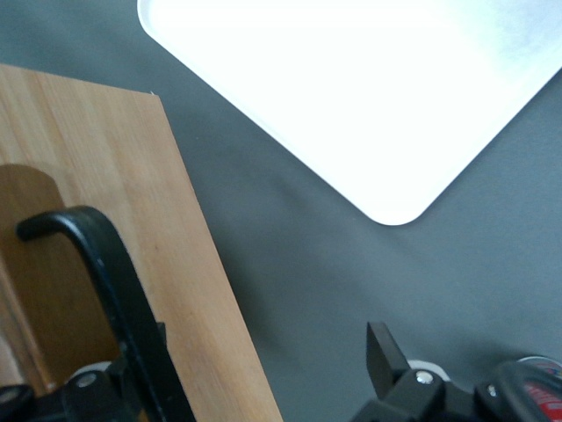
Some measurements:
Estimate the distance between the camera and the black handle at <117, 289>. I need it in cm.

10.7

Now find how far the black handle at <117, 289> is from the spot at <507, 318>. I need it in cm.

34.6

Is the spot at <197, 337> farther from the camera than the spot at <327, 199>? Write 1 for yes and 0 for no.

0

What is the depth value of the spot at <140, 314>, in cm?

11.2

